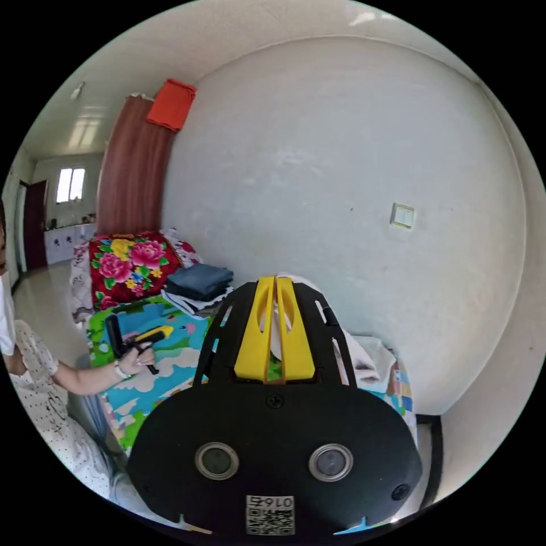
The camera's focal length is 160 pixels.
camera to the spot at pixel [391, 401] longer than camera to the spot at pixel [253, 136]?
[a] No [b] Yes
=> a
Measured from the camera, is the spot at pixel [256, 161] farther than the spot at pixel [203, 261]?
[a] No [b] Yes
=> a
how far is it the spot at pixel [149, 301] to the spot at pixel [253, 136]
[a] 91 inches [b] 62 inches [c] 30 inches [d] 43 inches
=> b
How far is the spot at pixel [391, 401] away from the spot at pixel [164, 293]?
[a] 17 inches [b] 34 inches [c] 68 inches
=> c
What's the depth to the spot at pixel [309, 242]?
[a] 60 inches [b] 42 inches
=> b
